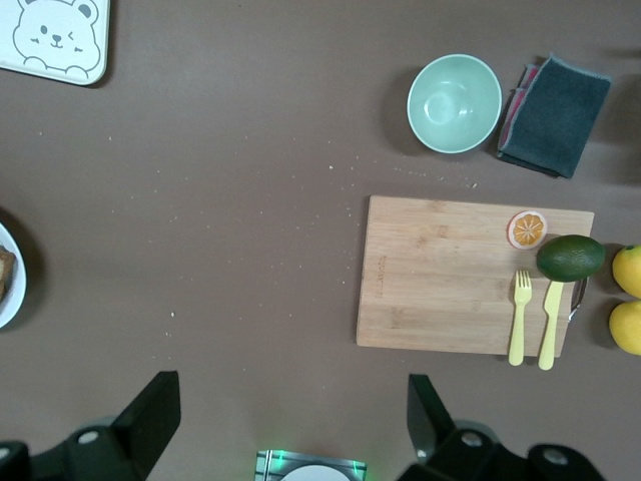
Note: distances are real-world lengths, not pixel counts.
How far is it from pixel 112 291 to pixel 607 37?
801 millimetres

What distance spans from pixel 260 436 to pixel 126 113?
0.558 metres

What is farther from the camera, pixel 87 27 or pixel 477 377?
pixel 477 377

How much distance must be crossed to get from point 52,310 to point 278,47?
537 mm

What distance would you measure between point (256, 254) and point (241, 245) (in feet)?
0.087

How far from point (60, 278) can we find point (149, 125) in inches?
11.13

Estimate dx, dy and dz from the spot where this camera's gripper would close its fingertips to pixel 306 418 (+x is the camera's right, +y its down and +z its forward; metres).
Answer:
(-0.016, 0.240, 0.493)

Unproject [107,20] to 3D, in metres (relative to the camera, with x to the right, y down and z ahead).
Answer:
(-0.287, -0.295, 0.511)

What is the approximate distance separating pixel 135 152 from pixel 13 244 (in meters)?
0.225

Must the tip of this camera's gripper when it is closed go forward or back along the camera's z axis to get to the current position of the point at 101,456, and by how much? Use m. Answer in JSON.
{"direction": "back", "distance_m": 0.066}

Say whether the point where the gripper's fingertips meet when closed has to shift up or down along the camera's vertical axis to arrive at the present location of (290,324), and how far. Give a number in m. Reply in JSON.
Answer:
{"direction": "down", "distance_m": 0.071}

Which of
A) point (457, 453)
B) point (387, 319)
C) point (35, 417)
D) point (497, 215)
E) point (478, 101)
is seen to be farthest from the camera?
point (35, 417)

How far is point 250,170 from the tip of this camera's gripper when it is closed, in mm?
441

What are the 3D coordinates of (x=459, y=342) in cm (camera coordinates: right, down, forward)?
(21.5, 15.8, 60.9)

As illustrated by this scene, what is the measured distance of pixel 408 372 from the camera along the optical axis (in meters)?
0.634

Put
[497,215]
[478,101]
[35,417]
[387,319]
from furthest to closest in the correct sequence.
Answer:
[35,417]
[387,319]
[497,215]
[478,101]

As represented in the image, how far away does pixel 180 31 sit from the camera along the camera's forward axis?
1.707ft

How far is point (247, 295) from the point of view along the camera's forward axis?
607 mm

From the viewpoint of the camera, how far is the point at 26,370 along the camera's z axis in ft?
2.102

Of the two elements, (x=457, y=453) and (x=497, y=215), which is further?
(x=497, y=215)

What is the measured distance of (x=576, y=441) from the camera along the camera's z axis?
0.660 meters

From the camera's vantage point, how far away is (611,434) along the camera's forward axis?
0.656m

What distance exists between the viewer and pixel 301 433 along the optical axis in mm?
664

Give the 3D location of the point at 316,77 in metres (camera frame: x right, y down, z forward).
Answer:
(-0.008, -0.227, 0.532)

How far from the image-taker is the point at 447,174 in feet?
1.839

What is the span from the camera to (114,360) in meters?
0.636
